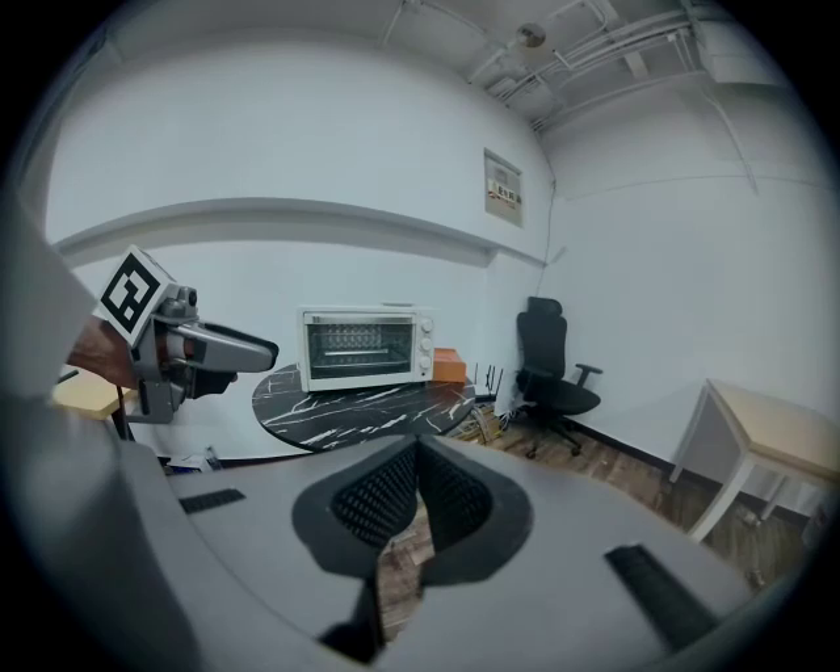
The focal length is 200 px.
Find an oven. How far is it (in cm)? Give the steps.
Position in the image: (360, 347)
Edges: (300, 349), (432, 346)
Span in pixels = √((432 - 300)² + (349 - 346)²) = 132 px
Physical span ≈ 40.0 cm
Depth = focal length × physical span / span in pixels = 200 × 40.0 / 132 = 60.6 cm
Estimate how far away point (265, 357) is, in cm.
16.5
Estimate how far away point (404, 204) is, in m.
0.916
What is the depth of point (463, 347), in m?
1.440
